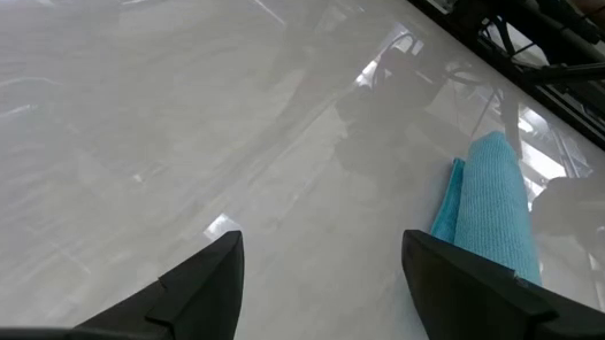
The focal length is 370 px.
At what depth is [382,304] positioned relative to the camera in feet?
0.714

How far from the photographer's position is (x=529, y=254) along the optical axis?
0.728 feet

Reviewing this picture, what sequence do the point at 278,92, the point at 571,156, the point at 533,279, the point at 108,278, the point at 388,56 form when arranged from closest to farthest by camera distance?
1. the point at 108,278
2. the point at 533,279
3. the point at 278,92
4. the point at 388,56
5. the point at 571,156

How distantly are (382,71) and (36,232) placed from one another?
37.2cm

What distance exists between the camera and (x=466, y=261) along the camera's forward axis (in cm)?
8.2

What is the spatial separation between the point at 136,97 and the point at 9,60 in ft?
0.210

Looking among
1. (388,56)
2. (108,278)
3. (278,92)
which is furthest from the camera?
(388,56)

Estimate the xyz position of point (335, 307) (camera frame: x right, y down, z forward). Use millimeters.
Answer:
(18, 75, 199)

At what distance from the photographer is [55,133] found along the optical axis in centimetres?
17.9

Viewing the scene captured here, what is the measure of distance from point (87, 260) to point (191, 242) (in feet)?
0.151

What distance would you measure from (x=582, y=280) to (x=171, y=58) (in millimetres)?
419

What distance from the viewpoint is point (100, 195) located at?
171 mm

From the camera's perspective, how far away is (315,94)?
1.078ft

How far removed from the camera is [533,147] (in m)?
0.535

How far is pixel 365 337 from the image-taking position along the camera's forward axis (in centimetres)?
19.7

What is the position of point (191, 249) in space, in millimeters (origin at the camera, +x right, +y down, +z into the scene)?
(-54, 39, 178)

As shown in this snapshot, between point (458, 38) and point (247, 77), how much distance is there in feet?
1.832

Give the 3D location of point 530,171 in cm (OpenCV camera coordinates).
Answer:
(28.4, 0.3, 47.4)

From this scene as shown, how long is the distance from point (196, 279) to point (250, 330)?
109mm

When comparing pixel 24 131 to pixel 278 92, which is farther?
pixel 278 92

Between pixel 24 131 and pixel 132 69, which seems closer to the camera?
pixel 24 131

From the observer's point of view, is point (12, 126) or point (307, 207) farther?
point (307, 207)

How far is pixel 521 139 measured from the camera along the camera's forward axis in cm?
53.2
